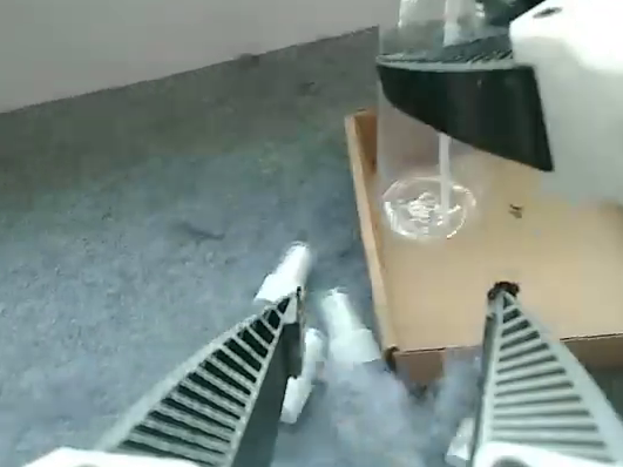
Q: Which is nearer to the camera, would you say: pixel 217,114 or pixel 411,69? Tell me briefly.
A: Going with pixel 411,69.
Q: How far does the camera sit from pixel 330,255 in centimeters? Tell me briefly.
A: Close to 30 cm.
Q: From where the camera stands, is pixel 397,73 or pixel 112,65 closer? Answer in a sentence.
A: The closer one is pixel 397,73.
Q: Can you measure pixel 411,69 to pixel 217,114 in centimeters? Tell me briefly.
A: Best guess: 29 cm.
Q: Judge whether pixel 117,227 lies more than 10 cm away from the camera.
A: yes
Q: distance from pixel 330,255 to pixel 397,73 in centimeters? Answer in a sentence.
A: It's about 17 cm.
